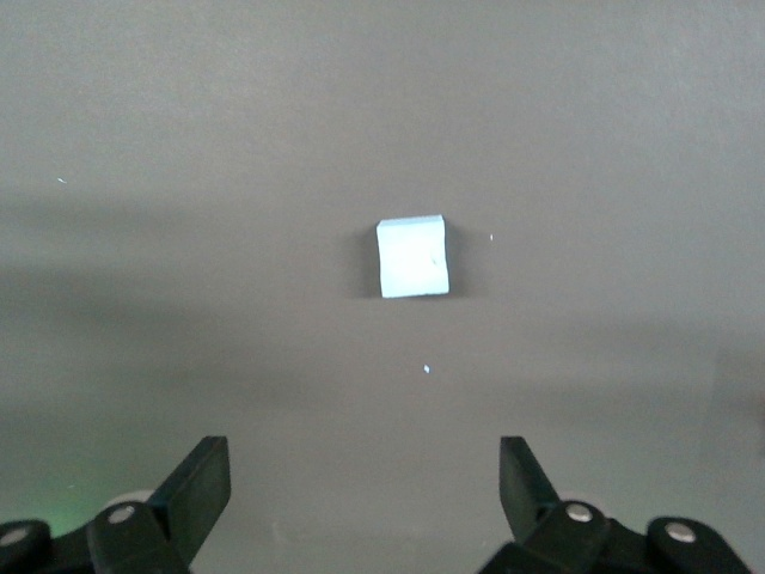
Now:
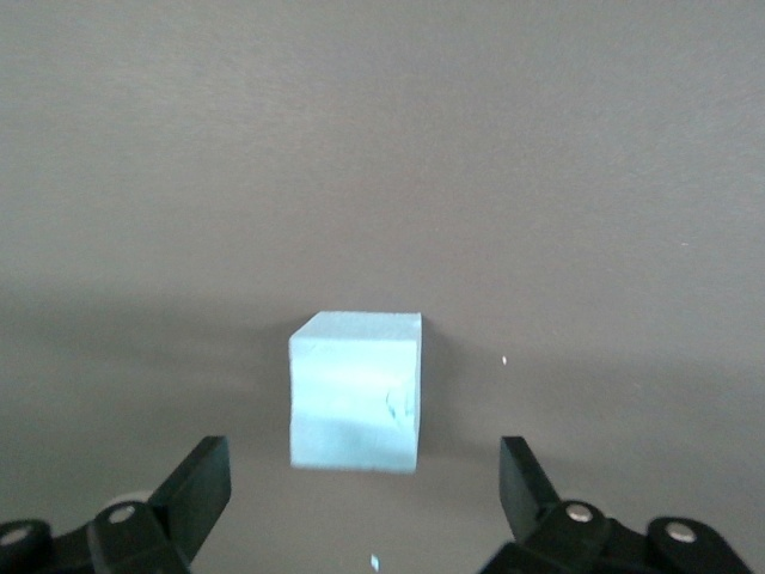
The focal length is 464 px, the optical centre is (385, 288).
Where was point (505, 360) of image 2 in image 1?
[490, 238]
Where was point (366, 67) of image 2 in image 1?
[393, 73]
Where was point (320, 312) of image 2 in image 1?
[380, 222]
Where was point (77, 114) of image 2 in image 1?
[221, 118]
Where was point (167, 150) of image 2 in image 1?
[278, 134]
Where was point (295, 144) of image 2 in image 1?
[355, 123]
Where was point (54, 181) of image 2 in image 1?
[210, 161]
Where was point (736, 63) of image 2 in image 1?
[604, 50]
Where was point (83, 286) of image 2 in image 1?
[233, 223]
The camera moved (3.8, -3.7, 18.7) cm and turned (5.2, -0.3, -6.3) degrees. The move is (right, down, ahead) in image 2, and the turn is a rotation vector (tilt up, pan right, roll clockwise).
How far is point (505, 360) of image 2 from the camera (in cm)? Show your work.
Same point in image 1: (490, 238)
Lens distortion: small
With the camera's turn undone = (490, 238) rotated by (-5.2, 0.3, 6.3) degrees = (495, 292)
Shift in y = 292 - 360 = -68 px
Pixels from centre = 292 - 288 = 4 px
Depth = (focal length × move down - pixels from centre × move ahead) / shift = (464 × (-3.7) - 4 × 18.7) / (-68) = (-1716.8 - 74.8) / (-68) = -1791.6 / (-68) = 26.3 cm
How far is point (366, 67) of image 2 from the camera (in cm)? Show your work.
Same point in image 1: (393, 73)
Lens distortion: small
With the camera's turn undone = (393, 73) rotated by (-5.2, 0.3, 6.3) degrees = (416, 124)
Shift in y = 124 - 67 = 57 px
Pixels from centre = 124 - 288 = -164 px
Depth = (focal length × move down - pixels from centre × move ahead) / shift = (464 × (-3.7) - (-164) × 18.7) / 57 = (-1716.8 - (-3066.8)) / 57 = 1350 / 57 = 23.7 cm
